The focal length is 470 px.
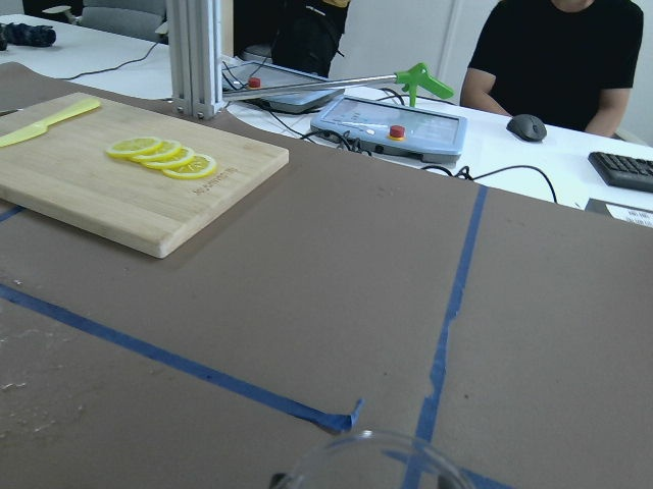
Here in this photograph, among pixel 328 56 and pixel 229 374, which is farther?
pixel 328 56

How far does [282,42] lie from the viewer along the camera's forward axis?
151.4 centimetres

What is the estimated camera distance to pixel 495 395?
316 millimetres

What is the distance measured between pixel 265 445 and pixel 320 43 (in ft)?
4.78

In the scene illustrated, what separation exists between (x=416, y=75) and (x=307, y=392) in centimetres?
90.6

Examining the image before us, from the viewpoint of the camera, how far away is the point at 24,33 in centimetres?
123.0

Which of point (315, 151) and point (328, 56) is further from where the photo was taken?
point (328, 56)

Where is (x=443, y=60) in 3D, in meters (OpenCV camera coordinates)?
(0.570, -0.900, 2.325)

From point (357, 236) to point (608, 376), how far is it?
0.772 ft

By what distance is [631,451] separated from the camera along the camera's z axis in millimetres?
291

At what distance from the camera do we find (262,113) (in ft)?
3.34

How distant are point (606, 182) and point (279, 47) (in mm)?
1063

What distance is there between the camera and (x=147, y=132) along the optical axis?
0.57 meters

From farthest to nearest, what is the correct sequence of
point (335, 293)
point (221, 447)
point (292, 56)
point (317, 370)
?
point (292, 56) > point (335, 293) > point (317, 370) > point (221, 447)

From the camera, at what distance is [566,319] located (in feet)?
1.28

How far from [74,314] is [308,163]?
0.33m

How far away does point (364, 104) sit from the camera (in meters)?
1.05

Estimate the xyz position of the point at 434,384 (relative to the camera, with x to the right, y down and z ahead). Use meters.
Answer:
(0.072, 0.096, 0.318)

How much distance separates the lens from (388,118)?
990 mm

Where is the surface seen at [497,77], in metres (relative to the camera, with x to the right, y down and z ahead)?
(0.540, -0.527, 1.502)

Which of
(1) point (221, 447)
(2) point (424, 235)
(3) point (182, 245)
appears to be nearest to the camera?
(1) point (221, 447)

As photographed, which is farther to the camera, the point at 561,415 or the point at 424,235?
the point at 424,235

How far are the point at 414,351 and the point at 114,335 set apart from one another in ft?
0.69
